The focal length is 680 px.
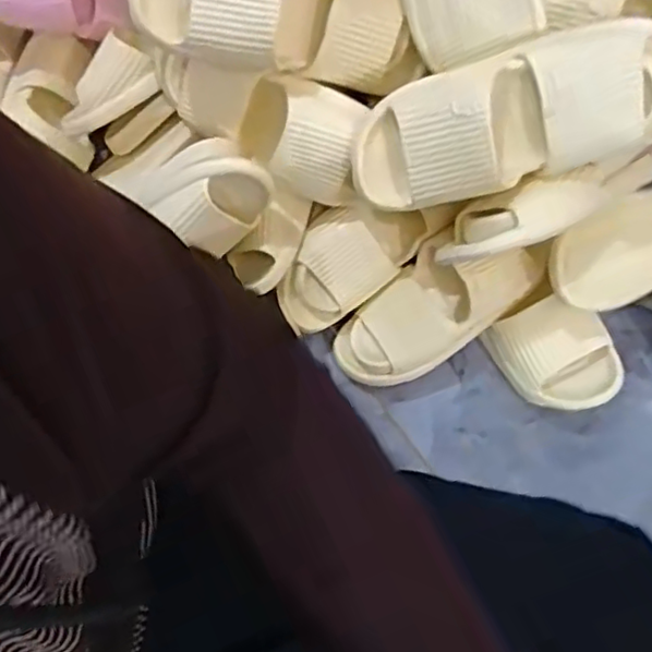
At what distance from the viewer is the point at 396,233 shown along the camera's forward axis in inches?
29.43

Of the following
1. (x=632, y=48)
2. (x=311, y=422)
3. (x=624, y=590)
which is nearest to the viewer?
(x=311, y=422)

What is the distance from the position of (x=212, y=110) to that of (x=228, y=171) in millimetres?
104

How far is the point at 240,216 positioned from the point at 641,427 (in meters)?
0.52

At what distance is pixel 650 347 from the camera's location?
831 millimetres

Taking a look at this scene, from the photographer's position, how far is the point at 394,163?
0.64 m

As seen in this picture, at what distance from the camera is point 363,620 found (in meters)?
0.32

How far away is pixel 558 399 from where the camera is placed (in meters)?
0.77

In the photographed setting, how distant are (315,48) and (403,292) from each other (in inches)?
10.30

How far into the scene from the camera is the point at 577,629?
1.420 ft

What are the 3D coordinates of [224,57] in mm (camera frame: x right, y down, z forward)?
(-99, -254, 660)

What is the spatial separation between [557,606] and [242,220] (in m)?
0.45

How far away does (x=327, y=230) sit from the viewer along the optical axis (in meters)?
0.73

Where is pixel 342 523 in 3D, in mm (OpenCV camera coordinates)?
(8, 102, 341)

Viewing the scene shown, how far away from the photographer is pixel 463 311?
2.398 feet

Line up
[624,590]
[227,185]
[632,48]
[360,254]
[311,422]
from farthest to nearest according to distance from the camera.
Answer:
[360,254], [227,185], [632,48], [624,590], [311,422]

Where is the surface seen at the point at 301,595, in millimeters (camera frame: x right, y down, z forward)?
(-12, 134, 325)

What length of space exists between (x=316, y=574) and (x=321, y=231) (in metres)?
0.46

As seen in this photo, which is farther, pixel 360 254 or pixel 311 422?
pixel 360 254

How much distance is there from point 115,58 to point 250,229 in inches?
9.15

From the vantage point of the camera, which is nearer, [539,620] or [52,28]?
[539,620]

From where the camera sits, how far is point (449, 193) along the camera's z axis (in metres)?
0.63

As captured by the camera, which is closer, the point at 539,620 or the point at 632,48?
the point at 539,620
